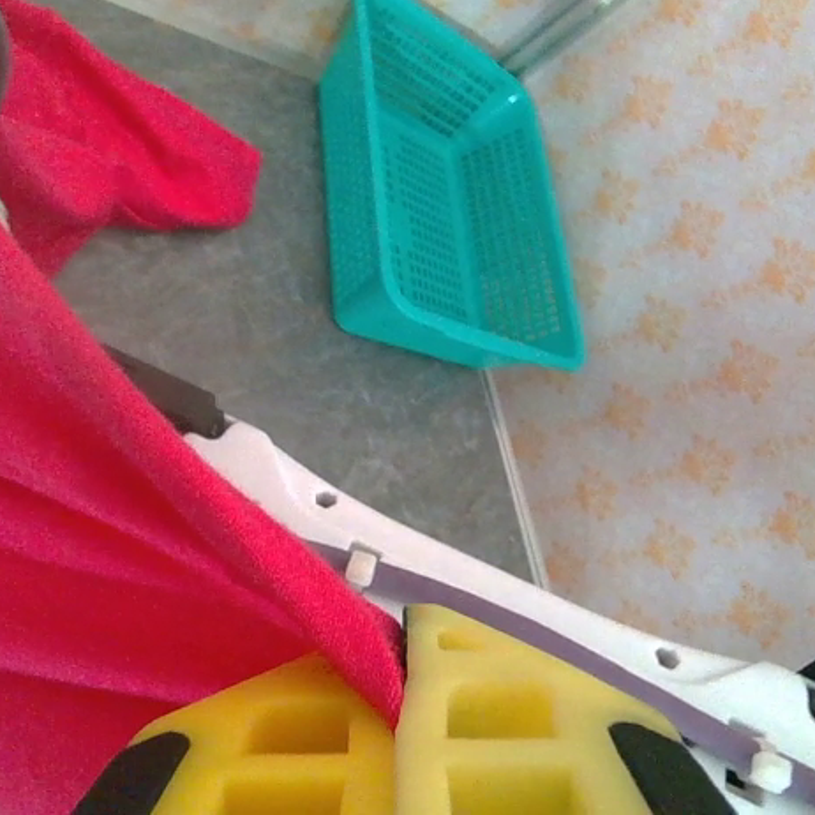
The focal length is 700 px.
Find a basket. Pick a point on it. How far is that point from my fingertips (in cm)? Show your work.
Where the fingertips would meet: at (400, 650), depth ≈ 9.4 cm
Basket: at (454, 198), depth ≈ 78.8 cm
Forward = object depth - fingertip depth = 78.8 - 9.4 = 69.4 cm
Right of the fingertips ≈ 7.0 cm
Down from the fingertips ≈ -25.6 cm
Total distance = √(forward² + right² + down²) = √(69.4² + 7.0² + (-25.6)²) = 74.3 cm
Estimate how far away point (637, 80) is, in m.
0.688
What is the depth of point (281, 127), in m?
0.635
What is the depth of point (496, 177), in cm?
76.5
